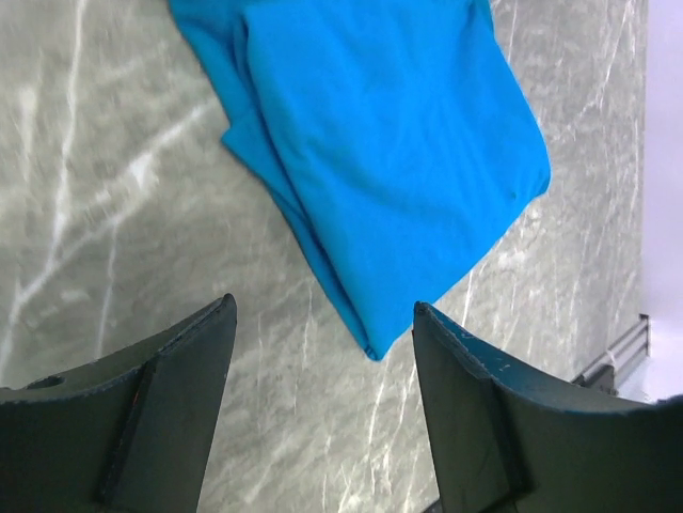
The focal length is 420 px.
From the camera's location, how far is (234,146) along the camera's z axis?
0.193m

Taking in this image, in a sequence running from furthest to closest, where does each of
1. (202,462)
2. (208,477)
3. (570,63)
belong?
(570,63)
(208,477)
(202,462)

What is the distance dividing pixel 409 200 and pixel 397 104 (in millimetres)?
52

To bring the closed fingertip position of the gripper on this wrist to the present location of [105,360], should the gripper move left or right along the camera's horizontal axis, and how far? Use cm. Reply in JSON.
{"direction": "left", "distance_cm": 4.5}

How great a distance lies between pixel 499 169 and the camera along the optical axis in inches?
10.83

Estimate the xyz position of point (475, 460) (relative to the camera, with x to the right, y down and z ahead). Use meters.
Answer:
(0.027, 0.039, 0.081)

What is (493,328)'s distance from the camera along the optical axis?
0.367 meters

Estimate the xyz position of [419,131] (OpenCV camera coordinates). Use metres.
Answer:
(0.045, -0.072, 0.236)

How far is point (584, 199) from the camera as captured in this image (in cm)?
48.2

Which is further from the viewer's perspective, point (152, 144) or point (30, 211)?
point (152, 144)

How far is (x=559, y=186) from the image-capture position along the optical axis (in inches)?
17.12

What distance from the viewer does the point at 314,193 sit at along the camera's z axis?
200 millimetres

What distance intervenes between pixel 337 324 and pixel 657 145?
2.089 ft

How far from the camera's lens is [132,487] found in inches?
3.09

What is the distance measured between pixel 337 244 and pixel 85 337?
0.384ft

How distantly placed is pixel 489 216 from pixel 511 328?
16.0 cm

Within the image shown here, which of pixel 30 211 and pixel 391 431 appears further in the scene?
pixel 391 431

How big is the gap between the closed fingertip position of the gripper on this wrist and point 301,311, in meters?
0.085

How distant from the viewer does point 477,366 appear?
88mm

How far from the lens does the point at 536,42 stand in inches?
15.12

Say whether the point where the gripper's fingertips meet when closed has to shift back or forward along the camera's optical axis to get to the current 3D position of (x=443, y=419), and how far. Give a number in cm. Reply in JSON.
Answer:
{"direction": "back", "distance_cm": 4.2}

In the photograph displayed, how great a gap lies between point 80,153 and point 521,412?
17.2cm

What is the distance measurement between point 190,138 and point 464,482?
6.65 inches

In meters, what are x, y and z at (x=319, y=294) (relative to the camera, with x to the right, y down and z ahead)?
(-0.012, 0.020, 0.239)

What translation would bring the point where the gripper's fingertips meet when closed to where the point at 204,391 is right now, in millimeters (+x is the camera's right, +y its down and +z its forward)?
(-32, 20, -32)

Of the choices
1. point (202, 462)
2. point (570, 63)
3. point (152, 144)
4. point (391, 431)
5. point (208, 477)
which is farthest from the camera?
point (570, 63)

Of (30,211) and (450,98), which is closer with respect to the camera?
(30,211)
